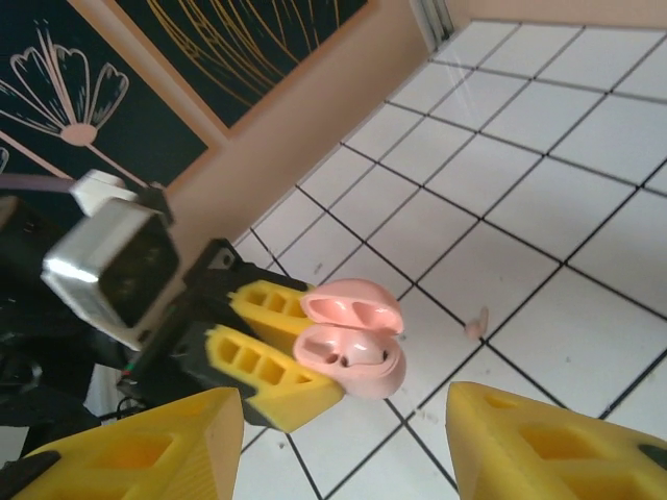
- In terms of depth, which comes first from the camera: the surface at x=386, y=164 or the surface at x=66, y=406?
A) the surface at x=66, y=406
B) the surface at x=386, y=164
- A
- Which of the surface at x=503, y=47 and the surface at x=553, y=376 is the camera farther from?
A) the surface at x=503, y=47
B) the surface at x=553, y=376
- A
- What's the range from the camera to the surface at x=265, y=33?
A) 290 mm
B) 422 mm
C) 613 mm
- C
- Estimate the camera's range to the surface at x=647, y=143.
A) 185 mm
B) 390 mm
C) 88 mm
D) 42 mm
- B
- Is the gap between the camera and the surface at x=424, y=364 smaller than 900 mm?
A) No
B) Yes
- B
